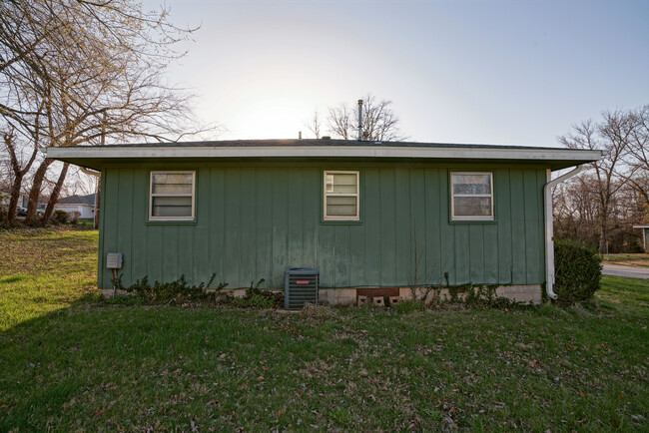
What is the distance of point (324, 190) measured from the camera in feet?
18.8

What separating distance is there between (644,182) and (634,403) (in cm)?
2906

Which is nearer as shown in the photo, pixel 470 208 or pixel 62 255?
pixel 470 208

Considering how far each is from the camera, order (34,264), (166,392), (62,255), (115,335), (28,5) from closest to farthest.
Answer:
(166,392)
(115,335)
(28,5)
(34,264)
(62,255)

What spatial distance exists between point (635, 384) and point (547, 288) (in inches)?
122

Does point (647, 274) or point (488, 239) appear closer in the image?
point (488, 239)

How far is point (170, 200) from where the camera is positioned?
18.6 ft

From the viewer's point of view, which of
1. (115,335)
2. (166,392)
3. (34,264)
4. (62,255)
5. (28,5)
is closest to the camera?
(166,392)

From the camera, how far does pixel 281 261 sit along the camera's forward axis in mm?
5648

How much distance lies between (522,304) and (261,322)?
16.3 ft

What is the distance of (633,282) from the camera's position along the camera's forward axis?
8.76 metres

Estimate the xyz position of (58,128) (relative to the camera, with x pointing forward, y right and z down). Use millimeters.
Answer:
(6035, -5375, -1785)

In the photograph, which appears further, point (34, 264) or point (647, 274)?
point (647, 274)

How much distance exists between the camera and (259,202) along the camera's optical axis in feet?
18.6

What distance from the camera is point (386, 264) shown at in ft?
18.7

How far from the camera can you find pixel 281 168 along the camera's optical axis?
18.8 ft

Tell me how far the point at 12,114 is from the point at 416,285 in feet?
27.6

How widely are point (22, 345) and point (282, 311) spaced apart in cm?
319

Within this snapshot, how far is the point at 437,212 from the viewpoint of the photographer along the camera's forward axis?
19.1 ft

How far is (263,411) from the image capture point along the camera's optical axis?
8.05ft

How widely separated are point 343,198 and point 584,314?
15.6 ft

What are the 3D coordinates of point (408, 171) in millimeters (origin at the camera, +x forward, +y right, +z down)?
(5816, 1643, -884)

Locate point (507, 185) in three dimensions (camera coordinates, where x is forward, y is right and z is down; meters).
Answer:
(5.94, 3.64, -0.63)
